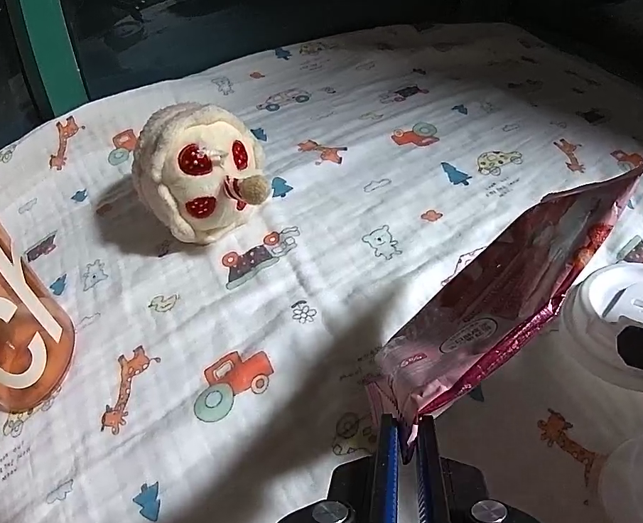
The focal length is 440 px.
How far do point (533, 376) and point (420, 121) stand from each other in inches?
10.15

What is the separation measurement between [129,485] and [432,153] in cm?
30.8

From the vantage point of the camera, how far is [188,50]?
0.42 metres

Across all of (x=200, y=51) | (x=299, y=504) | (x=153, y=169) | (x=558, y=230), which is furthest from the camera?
(x=200, y=51)

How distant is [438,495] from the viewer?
76 millimetres

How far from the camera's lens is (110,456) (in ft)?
0.62

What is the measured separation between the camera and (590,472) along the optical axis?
15.2 centimetres

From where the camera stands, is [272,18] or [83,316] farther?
[272,18]

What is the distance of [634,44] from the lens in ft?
1.49

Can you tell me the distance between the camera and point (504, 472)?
0.16 m

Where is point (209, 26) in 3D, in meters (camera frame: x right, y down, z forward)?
(-0.130, -0.254, 0.415)

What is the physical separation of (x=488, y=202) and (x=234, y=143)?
17.3cm

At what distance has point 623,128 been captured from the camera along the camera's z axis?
14.24 inches

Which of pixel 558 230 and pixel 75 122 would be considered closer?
pixel 558 230

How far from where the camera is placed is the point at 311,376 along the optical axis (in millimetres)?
207

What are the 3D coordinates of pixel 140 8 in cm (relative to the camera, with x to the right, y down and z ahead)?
(-18.9, -25.3, 35.6)

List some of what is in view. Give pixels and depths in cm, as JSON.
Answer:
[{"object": "plush toy", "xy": [197, 173], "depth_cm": 24.1}, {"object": "pink snack wrapper", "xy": [516, 277], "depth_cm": 12.1}, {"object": "printed cloth", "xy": [342, 197], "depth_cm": 30.3}]

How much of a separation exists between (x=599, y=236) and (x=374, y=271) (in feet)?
0.51
